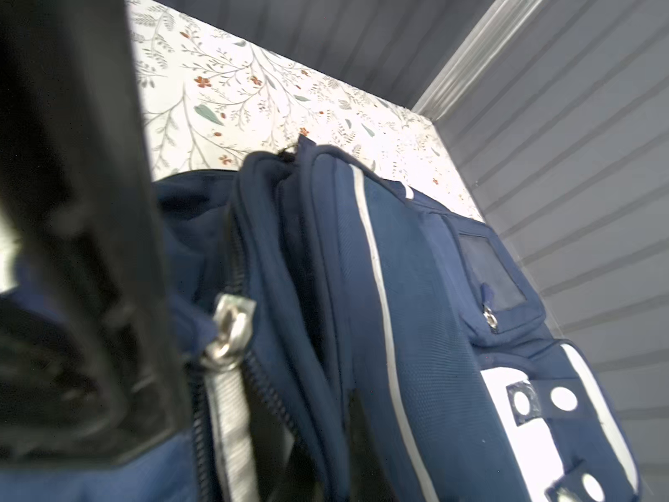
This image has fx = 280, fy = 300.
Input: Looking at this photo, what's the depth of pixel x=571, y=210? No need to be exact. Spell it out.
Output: forty-three centimetres
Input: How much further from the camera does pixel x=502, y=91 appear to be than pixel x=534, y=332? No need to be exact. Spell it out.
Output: twenty-three centimetres
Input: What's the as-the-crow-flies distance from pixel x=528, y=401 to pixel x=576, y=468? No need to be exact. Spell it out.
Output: five centimetres
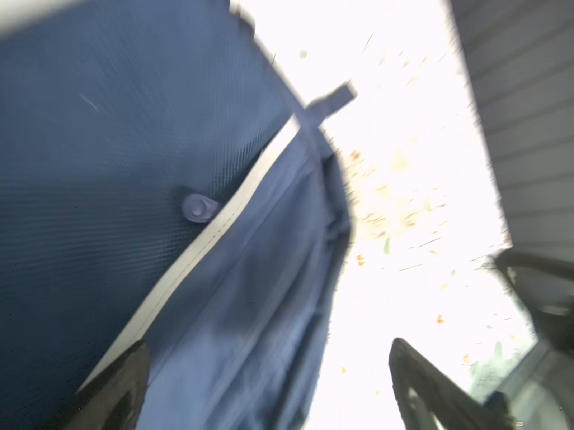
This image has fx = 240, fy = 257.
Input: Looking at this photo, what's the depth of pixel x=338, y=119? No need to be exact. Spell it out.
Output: thirty-one centimetres
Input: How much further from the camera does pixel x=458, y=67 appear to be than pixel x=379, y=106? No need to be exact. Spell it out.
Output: thirteen centimetres
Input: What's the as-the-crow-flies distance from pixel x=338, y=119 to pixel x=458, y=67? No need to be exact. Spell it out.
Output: thirty-five centimetres
